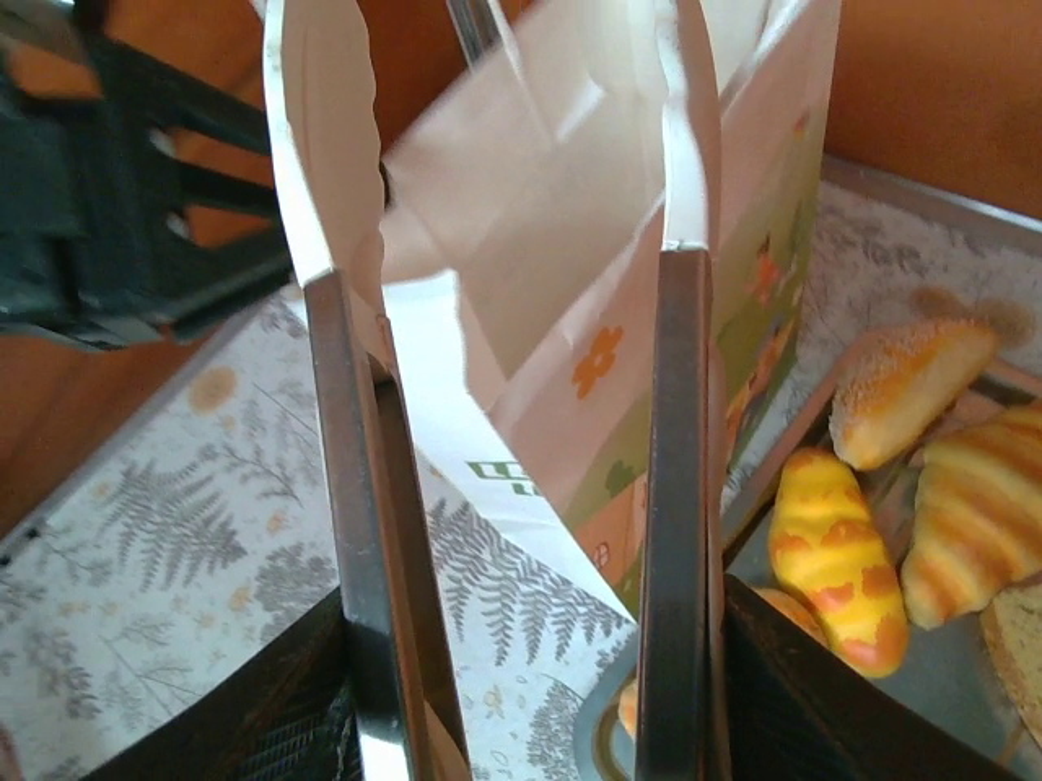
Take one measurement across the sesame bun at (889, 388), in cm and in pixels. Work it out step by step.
Real span ~ 10.1 cm
Edge pixels: (834, 447), (957, 317)
Apparent span = sqrt((957 - 834)**2 + (447 - 317)**2) = 179 px
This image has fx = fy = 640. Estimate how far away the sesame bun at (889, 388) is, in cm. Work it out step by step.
Distance = focal length * real span / apparent span = 640 * 10.1 / 179 = 36.1 cm
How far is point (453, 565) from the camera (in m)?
0.43
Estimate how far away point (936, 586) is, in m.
0.33
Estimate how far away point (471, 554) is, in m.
0.43
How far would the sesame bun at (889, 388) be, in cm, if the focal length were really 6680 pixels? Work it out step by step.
Distance = focal length * real span / apparent span = 6680 * 10.1 / 179 = 376.9 cm
